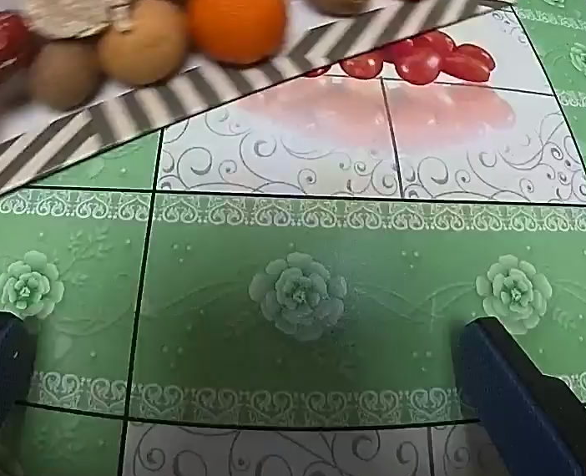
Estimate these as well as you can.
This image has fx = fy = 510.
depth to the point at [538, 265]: 13.5 centimeters
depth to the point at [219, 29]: 14.1 centimeters
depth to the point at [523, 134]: 15.8 centimeters
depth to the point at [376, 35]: 17.1 centimeters
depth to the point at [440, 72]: 16.8 centimeters
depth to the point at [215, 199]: 13.7 centimeters
